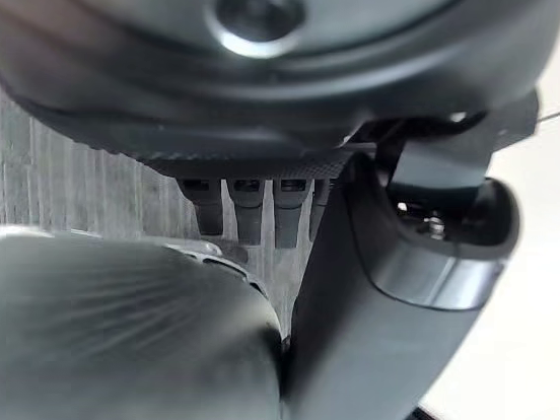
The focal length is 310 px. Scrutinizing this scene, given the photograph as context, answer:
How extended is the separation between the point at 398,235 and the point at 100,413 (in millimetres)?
51

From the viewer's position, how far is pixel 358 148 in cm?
7.0

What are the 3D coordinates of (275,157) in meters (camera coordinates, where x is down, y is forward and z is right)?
(-0.013, 0.078, -0.001)

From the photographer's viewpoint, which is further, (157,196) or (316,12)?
(157,196)

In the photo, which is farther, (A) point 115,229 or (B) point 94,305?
(A) point 115,229

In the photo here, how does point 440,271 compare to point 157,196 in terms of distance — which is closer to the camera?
point 440,271

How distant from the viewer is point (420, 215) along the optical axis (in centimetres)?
6.1

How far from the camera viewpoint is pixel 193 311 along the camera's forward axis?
2.60 inches

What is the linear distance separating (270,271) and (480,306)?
610 mm

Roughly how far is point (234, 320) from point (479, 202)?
0.061m

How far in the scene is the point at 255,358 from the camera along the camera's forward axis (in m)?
0.076

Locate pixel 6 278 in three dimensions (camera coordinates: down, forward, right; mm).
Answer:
(11, 48, -43)

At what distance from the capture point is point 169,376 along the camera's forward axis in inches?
2.10

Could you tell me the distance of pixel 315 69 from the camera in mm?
50

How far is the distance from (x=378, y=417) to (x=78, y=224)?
59.7cm

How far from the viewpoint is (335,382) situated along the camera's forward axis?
0.072 m

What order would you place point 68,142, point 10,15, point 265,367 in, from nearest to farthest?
point 10,15, point 265,367, point 68,142

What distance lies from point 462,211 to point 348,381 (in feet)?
0.150

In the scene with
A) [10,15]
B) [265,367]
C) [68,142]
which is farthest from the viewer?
[68,142]

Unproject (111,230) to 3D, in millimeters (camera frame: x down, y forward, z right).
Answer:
(39, 554, -303)

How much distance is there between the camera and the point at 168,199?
58.5 cm

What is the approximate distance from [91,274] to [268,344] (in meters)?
0.049

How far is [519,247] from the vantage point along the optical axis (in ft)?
1.160
